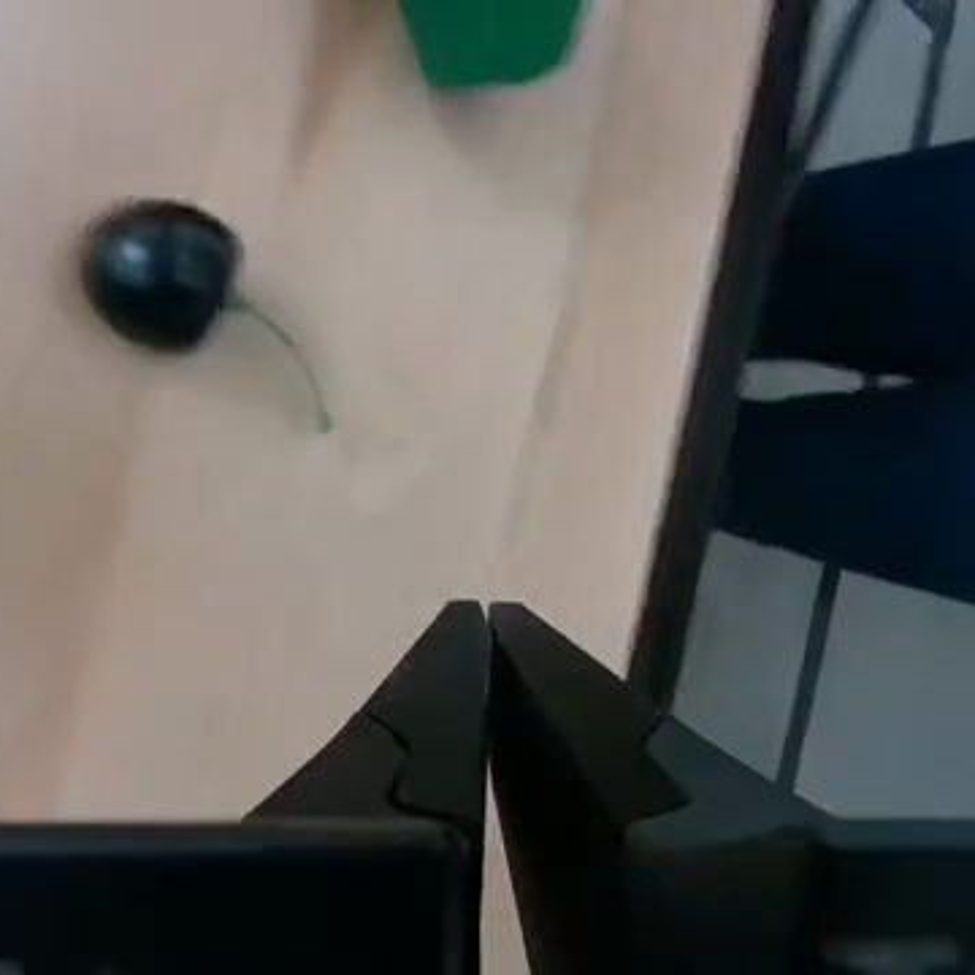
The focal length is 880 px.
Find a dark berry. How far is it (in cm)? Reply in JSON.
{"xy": [158, 277], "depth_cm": 13.7}
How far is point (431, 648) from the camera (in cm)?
9.0
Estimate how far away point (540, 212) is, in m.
0.205
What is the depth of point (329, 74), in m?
0.171
